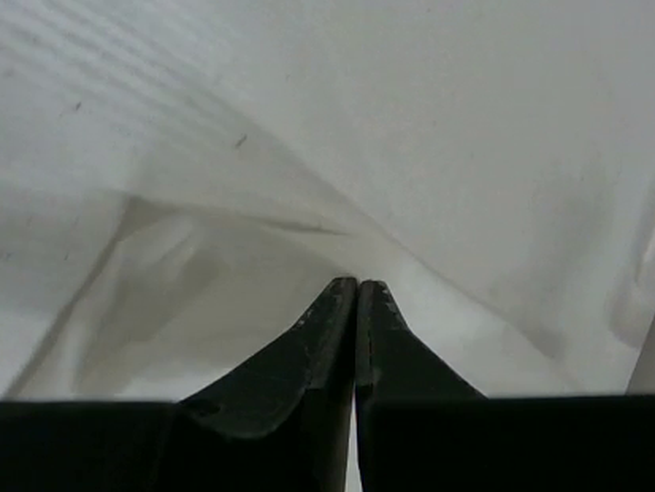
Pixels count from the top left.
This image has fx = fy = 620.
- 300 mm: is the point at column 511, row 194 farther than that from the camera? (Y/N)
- Y
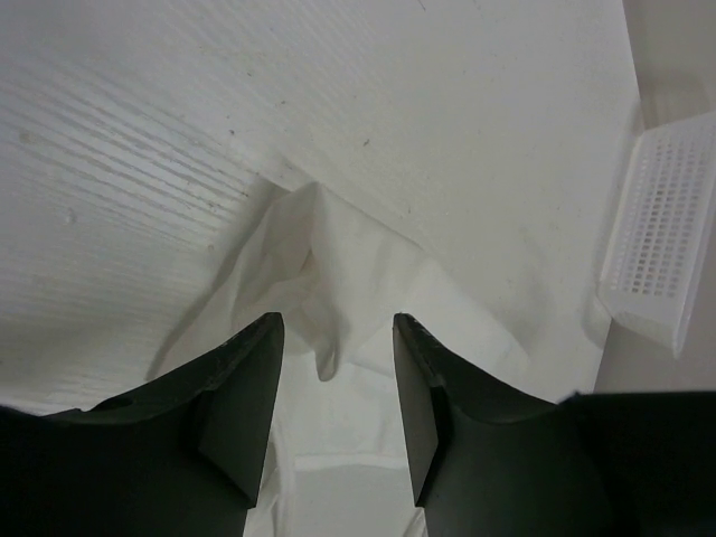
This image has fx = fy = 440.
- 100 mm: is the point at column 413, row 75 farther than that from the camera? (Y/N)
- Y
